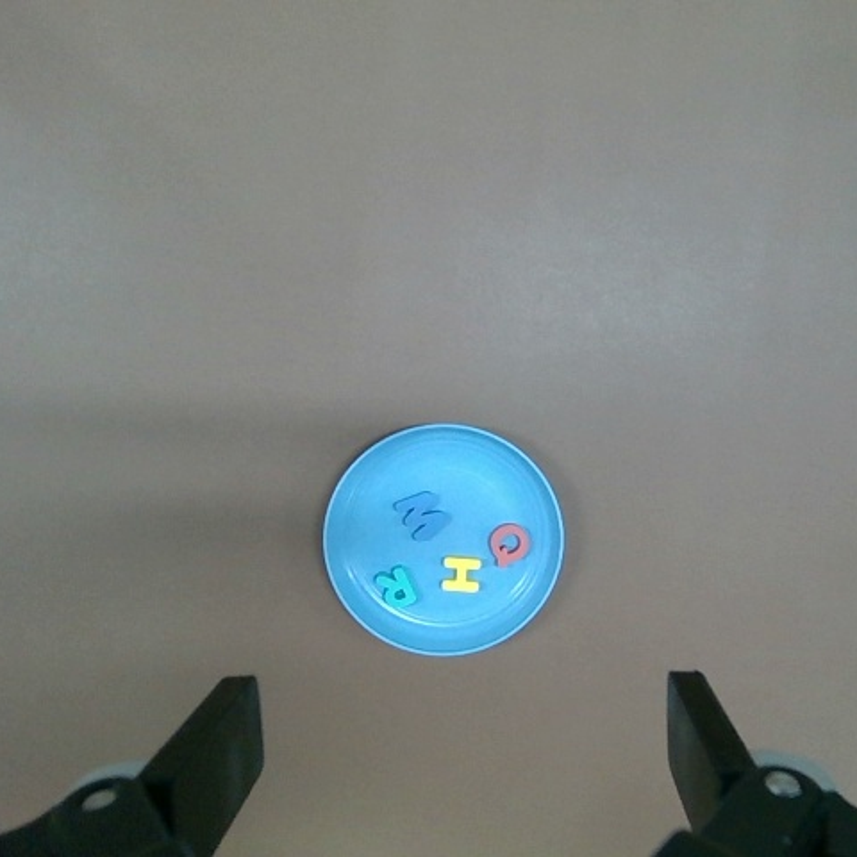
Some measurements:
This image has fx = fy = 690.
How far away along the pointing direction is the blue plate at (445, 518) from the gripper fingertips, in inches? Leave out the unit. 16.4
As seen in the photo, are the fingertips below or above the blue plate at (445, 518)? below
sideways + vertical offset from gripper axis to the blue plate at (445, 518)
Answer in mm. left by 40; down by 63
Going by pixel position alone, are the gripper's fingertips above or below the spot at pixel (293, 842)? above
